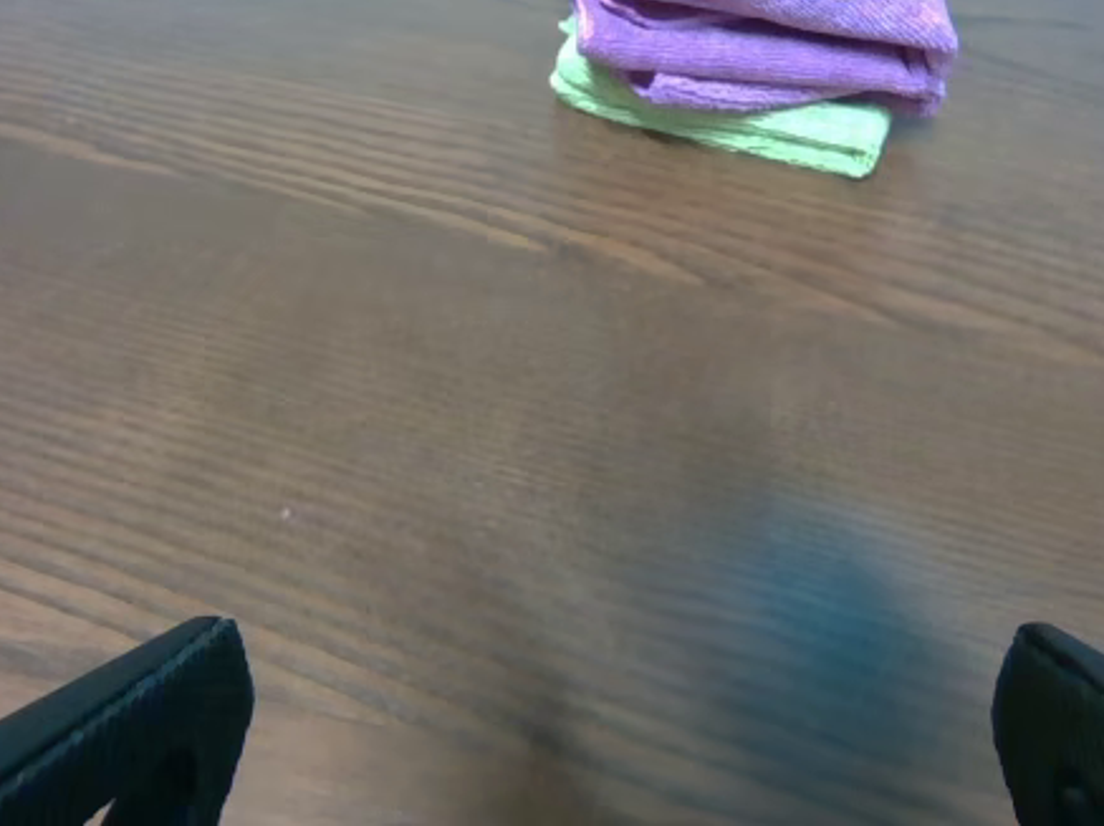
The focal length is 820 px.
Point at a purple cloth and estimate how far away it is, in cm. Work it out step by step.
Position in the image: (751, 13)
Edge pixels: (577, 15), (946, 15)
Size in the image = 946 - 577 = 369 px
True size ~ 14.6 cm
Distance from the camera = focal length * true size / size in the image = 820 * 14.6 / 369 = 32.4 cm
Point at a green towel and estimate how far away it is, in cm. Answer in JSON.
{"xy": [824, 135], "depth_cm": 35.3}
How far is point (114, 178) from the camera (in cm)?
33.4
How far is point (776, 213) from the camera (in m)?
0.34
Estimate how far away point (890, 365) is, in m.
0.29
